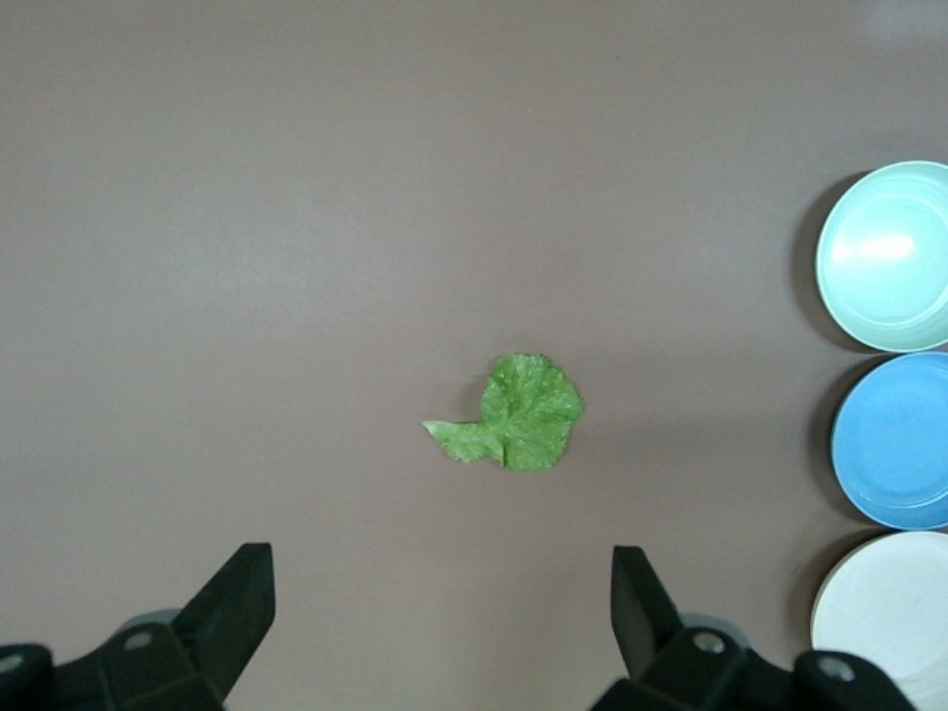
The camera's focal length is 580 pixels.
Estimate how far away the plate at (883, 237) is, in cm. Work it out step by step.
Real size ~ 18.8 cm
Edge pixels: (882, 168), (882, 348)
Apparent size = 348 - 168 = 180 px
Depth = focal length * real size / apparent size = 580 * 18.8 / 180 = 60.6 cm
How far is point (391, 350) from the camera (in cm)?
61.9
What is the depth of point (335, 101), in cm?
59.2
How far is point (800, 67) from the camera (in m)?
0.60
